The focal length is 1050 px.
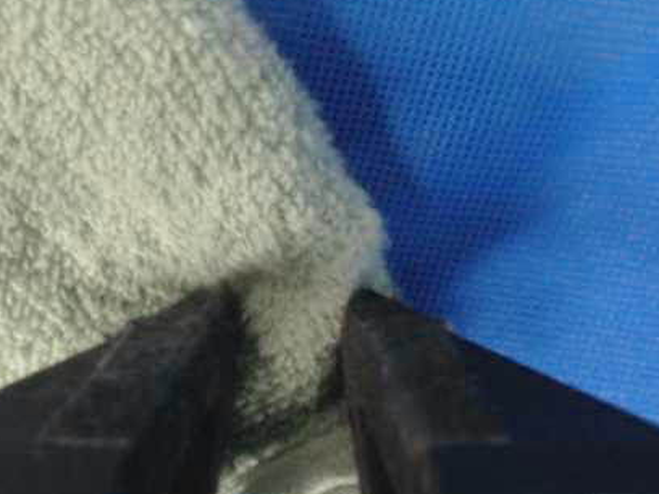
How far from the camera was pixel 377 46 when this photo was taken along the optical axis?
15.1cm

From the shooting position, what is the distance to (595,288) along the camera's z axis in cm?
16.3

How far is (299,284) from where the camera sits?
142 millimetres

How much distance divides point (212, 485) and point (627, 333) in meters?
0.071

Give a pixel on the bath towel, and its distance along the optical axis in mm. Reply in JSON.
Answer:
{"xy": [2, 147], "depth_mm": 138}

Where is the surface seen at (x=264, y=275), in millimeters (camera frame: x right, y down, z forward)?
(-9, 4, 142)

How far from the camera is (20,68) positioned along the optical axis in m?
0.134

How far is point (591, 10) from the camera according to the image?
149mm

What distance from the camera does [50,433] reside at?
90 mm

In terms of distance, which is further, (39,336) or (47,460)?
(39,336)

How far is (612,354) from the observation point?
16.7 centimetres

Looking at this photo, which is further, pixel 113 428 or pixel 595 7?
pixel 595 7

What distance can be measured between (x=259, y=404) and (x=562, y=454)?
6.6cm

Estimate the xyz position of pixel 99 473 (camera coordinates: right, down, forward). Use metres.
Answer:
(-0.018, 0.018, 0.082)

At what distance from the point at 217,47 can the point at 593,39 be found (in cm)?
5.4

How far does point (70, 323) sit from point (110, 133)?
0.089 feet

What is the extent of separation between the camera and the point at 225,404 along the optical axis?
0.469ft
